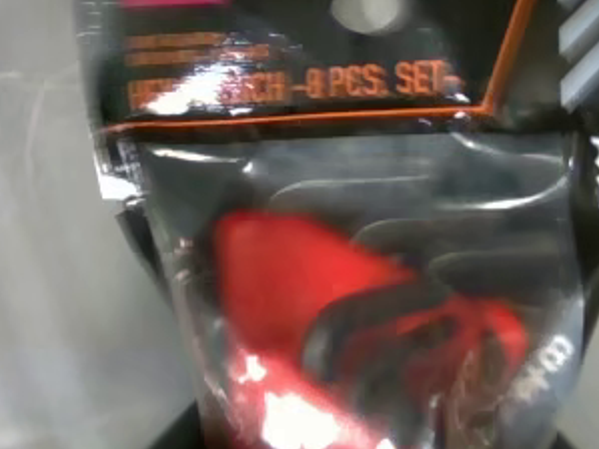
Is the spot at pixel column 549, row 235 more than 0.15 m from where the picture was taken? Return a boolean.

false

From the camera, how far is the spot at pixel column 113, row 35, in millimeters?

94 mm

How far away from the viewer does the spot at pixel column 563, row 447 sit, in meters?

0.073 m

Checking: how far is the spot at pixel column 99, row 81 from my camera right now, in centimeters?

9.5 cm

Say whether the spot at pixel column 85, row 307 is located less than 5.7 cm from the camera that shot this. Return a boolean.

false

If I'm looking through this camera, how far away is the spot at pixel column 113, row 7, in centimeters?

9.4 cm

